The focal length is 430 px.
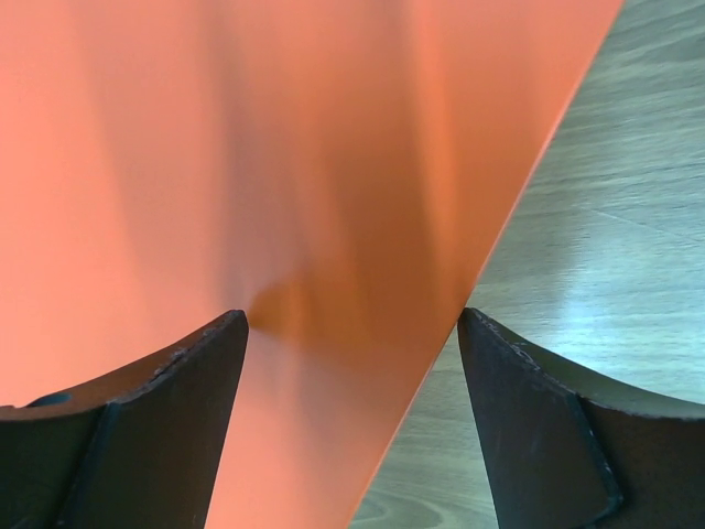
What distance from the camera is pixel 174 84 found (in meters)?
0.147

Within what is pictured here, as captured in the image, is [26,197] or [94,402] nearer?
[94,402]

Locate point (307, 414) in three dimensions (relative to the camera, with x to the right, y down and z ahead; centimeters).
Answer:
(-1.8, 5.6, 16.3)

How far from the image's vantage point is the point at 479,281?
0.197 metres

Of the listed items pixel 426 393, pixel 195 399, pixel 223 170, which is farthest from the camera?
pixel 426 393

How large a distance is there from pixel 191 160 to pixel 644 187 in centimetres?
17.1

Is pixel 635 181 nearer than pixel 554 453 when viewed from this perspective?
No

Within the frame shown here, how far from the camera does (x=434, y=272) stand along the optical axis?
0.459 ft

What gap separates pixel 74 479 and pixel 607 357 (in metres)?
0.195

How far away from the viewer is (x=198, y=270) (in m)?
0.160

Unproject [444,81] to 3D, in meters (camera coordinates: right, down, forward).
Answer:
(0.026, -0.055, 0.125)

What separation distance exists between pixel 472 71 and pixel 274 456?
15.3cm

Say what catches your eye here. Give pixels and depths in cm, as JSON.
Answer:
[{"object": "box", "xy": [275, 165], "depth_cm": 14.2}]

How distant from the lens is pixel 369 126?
0.435 feet

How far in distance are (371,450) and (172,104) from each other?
0.472ft

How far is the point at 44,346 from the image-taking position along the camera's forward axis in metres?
0.188

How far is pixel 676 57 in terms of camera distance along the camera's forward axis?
0.501 ft

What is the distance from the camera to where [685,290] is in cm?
16.9
